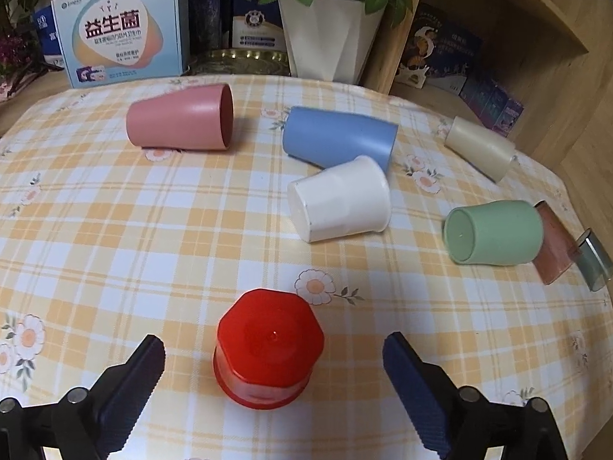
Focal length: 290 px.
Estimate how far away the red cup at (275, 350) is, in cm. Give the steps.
Physical size ~ 4.7 cm
Endpoints: (216, 342), (319, 357)
Apparent size = sqrt((319 - 216)**2 + (357 - 342)**2) = 104 px
Depth = focal length * physical size / apparent size = 290 * 4.7 / 104 = 13.1 cm
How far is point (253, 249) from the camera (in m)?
0.226
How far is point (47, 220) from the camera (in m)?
0.222
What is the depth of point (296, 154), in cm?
27.4
